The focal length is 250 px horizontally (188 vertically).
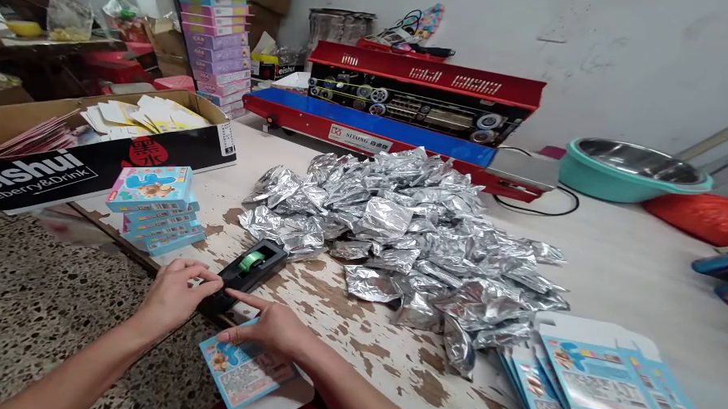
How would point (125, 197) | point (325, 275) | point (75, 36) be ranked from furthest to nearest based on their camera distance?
point (75, 36) > point (325, 275) > point (125, 197)

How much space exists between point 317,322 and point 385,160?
1.544 ft

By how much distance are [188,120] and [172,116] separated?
0.04 m

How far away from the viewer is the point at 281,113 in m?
0.79

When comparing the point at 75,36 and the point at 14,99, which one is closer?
the point at 14,99

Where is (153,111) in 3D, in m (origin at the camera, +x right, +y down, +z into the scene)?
(-0.523, -0.317, 0.520)

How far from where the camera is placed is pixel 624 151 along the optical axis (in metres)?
1.07

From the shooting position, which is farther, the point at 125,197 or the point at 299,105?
the point at 299,105

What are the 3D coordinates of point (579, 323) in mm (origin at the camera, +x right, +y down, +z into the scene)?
(309, 241, 487)

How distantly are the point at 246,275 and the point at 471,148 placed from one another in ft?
2.50

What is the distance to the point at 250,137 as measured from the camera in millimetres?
795

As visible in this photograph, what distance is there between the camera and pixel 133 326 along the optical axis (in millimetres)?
197

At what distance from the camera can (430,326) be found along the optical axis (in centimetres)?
44.8

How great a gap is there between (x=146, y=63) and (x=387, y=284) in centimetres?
336.2

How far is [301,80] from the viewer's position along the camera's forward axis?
1.14 m

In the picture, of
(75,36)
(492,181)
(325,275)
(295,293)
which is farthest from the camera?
(75,36)

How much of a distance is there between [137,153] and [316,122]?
50.4 cm

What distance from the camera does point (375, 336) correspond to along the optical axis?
0.41 metres

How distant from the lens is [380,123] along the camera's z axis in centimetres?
87.8

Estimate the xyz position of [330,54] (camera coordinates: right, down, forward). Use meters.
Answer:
(-0.107, -0.598, 0.777)

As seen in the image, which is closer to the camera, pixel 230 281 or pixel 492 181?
pixel 230 281

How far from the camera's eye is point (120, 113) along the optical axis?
47.4 cm

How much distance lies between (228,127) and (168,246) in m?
0.40
